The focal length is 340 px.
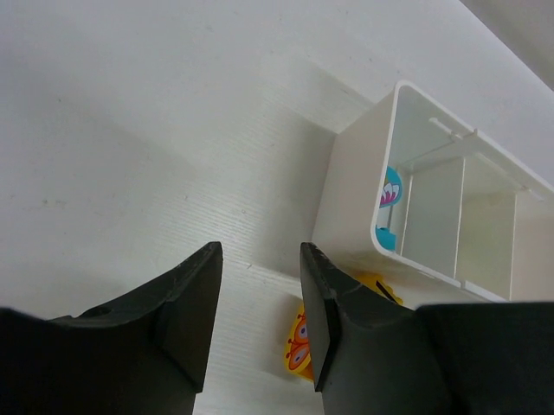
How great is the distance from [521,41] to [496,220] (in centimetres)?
39.3

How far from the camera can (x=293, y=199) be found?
0.305 metres

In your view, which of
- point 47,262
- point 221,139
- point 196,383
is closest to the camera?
point 196,383

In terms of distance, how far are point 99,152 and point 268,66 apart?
0.172 metres

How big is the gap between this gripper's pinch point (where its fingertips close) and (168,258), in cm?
12.2

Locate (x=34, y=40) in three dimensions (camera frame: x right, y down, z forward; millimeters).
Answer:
(-166, -117, 228)

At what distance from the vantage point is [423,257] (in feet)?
1.056

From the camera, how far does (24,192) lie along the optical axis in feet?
0.691

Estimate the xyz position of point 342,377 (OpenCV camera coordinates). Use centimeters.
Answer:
(1.3, 3.5, 7.1)

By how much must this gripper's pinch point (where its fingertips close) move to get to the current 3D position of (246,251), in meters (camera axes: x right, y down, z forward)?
(-0.021, 0.015, 0.126)

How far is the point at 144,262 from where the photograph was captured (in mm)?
237

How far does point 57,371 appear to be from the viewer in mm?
42

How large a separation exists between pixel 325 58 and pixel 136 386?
358 millimetres

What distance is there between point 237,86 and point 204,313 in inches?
9.25

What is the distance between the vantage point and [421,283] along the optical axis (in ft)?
0.954

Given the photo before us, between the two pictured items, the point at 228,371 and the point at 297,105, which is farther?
the point at 297,105

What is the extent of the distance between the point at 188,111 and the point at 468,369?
274mm

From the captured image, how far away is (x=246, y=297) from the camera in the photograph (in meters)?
0.268

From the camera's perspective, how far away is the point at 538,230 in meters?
0.399

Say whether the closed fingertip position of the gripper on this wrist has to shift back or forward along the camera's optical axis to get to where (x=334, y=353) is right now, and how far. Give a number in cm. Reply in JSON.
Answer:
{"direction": "back", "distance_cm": 7.2}

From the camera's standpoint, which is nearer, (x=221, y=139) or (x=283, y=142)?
(x=221, y=139)

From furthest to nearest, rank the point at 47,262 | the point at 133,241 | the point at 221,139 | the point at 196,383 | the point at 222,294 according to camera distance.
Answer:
the point at 221,139 → the point at 222,294 → the point at 133,241 → the point at 47,262 → the point at 196,383

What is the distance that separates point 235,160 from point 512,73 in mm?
528

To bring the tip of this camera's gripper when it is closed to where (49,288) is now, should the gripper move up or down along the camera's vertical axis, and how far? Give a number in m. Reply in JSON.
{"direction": "down", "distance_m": 0.031}

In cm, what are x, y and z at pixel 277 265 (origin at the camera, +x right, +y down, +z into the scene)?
(-0.1, 4.5, 28.6)

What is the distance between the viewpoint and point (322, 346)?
0.093 metres
